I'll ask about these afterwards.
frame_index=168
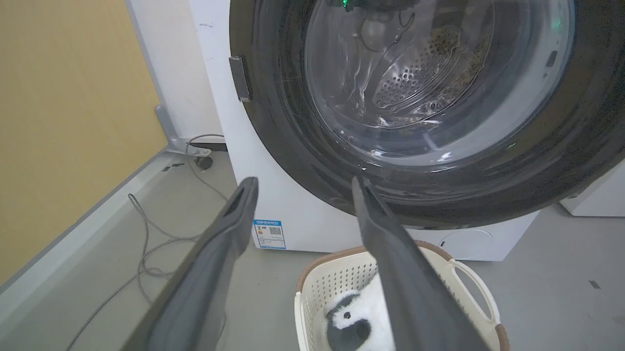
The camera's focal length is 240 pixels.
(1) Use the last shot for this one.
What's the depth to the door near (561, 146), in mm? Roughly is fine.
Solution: about 317 mm
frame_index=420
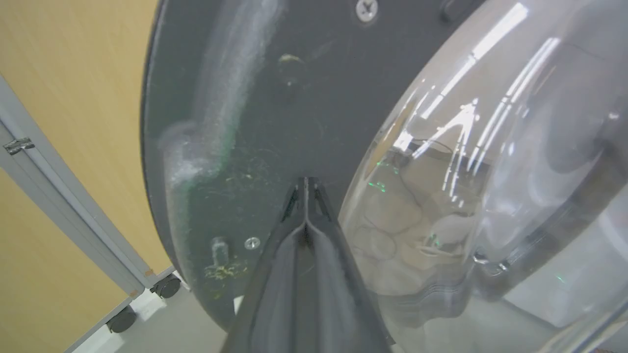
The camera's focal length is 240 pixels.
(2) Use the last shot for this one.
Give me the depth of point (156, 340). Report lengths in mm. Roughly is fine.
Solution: about 583 mm
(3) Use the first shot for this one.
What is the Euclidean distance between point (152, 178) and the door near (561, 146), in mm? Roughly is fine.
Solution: about 1218 mm
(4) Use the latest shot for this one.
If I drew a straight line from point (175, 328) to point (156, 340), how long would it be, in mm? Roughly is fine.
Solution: about 49 mm
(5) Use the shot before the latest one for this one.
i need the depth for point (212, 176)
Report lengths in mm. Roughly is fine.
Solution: about 962 mm
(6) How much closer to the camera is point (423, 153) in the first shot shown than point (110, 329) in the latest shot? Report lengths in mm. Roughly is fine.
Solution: 196 mm
